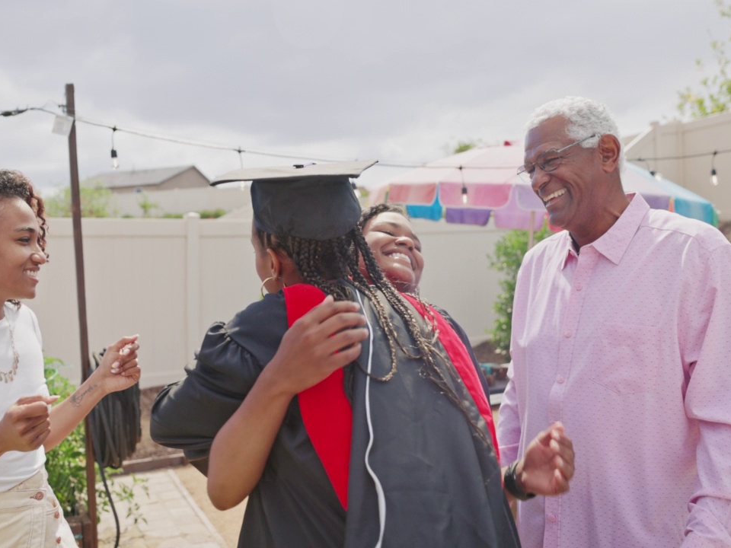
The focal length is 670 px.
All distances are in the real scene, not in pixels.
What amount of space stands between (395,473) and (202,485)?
5250 millimetres

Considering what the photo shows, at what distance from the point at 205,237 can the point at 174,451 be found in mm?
3538

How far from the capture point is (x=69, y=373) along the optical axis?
8054 mm

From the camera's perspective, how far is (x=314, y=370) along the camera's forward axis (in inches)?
47.1

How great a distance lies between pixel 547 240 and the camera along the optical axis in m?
2.28

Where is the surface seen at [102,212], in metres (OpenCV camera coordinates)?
(-9.69, -2.26, 24.06)

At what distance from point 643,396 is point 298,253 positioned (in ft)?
3.39

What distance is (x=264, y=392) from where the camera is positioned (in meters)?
1.23

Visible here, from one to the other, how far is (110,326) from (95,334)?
203 mm

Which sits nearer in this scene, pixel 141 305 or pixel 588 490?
pixel 588 490

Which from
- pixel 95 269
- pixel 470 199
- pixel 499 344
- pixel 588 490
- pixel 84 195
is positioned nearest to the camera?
pixel 588 490

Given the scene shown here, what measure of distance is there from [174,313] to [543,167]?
773cm

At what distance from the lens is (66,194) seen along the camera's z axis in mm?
25183

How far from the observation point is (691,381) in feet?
5.78

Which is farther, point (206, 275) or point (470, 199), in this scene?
point (206, 275)

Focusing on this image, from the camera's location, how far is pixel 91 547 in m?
4.00

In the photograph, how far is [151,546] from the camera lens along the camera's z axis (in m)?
4.65

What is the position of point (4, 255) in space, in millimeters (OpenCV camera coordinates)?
(-1085, -56, 1945)

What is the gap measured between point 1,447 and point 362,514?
105 cm

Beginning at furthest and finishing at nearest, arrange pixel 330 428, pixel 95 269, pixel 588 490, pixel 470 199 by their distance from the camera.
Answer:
pixel 95 269 → pixel 470 199 → pixel 588 490 → pixel 330 428

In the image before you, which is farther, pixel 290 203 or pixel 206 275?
pixel 206 275

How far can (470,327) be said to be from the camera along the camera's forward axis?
12.0 m

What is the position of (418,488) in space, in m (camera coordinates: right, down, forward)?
(0.09, 0.38, 1.20)
